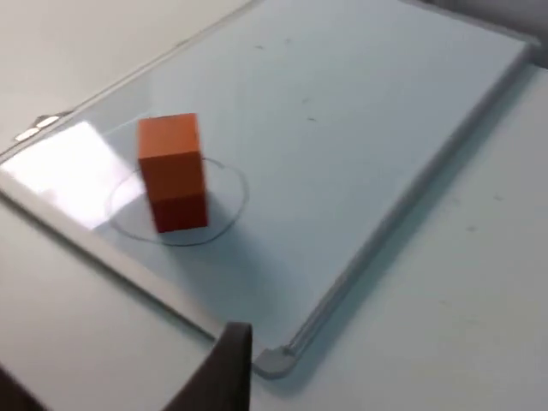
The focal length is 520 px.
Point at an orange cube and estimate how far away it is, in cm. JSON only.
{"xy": [169, 156], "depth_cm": 41.6}
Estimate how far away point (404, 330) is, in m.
0.43
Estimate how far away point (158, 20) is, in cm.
77.0
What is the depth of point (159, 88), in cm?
64.7
